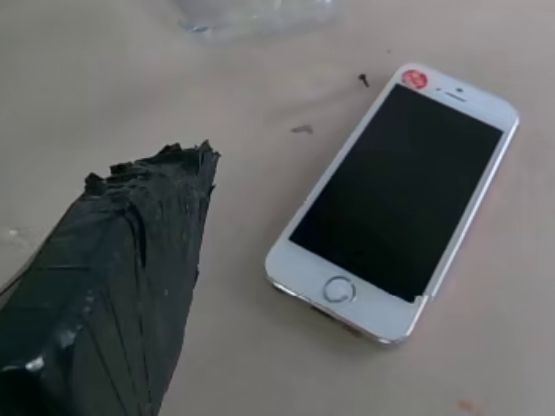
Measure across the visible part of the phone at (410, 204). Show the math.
True size ~ 5.5 cm
Endpoints: (330, 163), (465, 233)
Size in the image = sqrt((465 - 330)**2 + (233 - 163)**2) = 152 px
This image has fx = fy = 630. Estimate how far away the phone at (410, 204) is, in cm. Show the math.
Distance = focal length * true size / size in the image = 630 * 5.5 / 152 = 22.8 cm
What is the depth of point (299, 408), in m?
0.183
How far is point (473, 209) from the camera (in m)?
0.228
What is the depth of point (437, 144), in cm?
24.4
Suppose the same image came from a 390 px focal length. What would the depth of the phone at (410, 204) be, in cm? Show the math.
Distance = focal length * true size / size in the image = 390 * 5.5 / 152 = 14.1 cm
